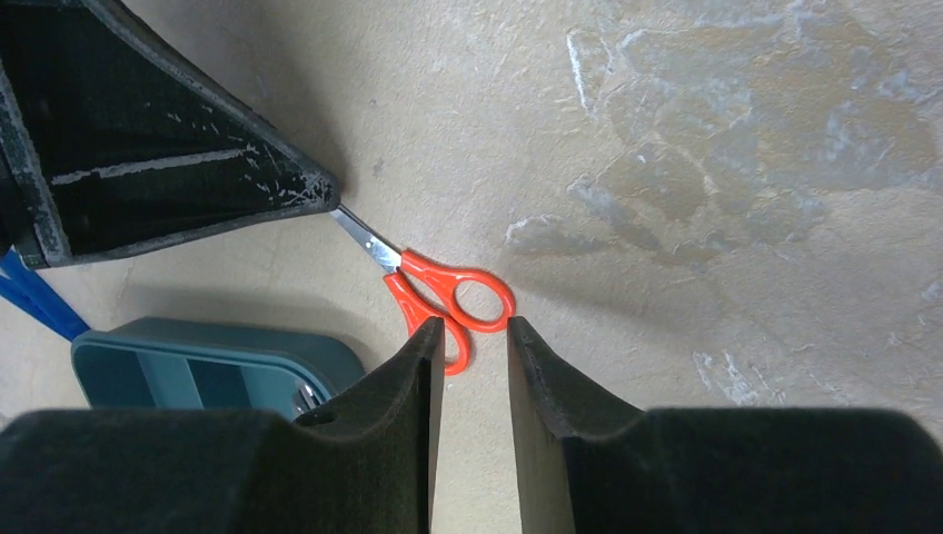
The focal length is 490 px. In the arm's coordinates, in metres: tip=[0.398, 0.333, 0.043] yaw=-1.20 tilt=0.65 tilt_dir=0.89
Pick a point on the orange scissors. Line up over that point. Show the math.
Orange scissors: at (440, 277)
Going straight down, the gripper lands at: (499, 296)
Gap right in the image ≈ -0.023 m
Gap up in the image ≈ 0.004 m
Image right, in the arm's axes = (cos(yaw), sin(yaw)) = (cos(-1.20), sin(-1.20)) = (0.362, -0.932)
Image up, in the arm's axes = (-sin(yaw), cos(yaw)) = (0.932, 0.362)
Move = gap right × image right + gap up × image up = -0.023 × (0.362, -0.932) + 0.004 × (0.932, 0.362) = (-0.005, 0.023) m
Goal = tip + move = (0.398, 0.333) + (-0.005, 0.023) = (0.393, 0.356) m
Distance to move = √((-0.005)² + 0.023²) = 0.024 m
Lined up already (within 0.02 m)? 0.024 ≥ 0.02, so no
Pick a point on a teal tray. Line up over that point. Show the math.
Teal tray: at (250, 362)
Going straight down, the gripper lands at: (499, 296)
Gap right in the image ≈ -0.094 m
Gap up in the image ≈ -0.031 m
Image right, in the arm's axes = (cos(yaw), sin(yaw)) = (cos(-1.20), sin(-1.20)) = (0.362, -0.932)
Image up, in the arm's axes = (-sin(yaw), cos(yaw)) = (0.932, 0.362)
Move = gap right × image right + gap up × image up = -0.094 × (0.362, -0.932) + (-0.031) × (0.932, 0.362) = (-0.063, 0.076) m
Goal = tip + move = (0.398, 0.333) + (-0.063, 0.076) = (0.335, 0.409) m
Distance to move = √((-0.063)² + 0.076²) = 0.099 m
Lined up already (within 0.02 m)? 0.099 ≥ 0.02, so no
